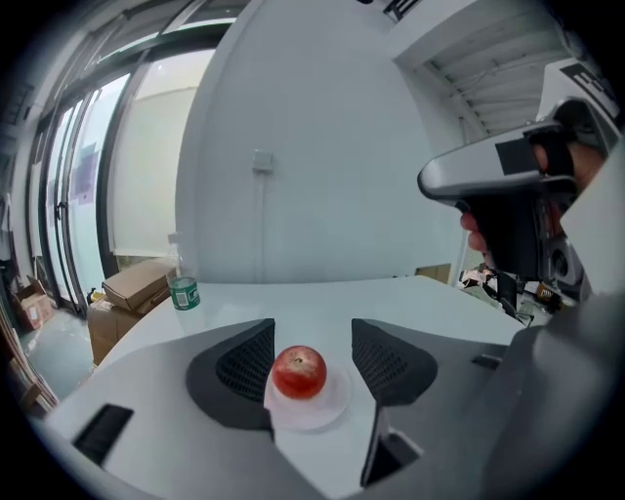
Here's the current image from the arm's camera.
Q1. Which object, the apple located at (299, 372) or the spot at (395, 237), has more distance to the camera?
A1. The spot at (395, 237)

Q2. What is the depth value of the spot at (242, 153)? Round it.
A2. 0.51m

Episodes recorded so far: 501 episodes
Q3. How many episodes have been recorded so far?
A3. 501 episodes

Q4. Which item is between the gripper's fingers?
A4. A round red object, like a fruit

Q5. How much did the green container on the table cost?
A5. The photo can't show what it cost.

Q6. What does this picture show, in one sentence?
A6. A wide-angle view past two dark gripper fingers shows a round red fruit-like object above a white table, with cardboard boxes, a green container and glass doors to the left and another hand-held device on the right.

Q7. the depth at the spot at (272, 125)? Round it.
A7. 0.52m

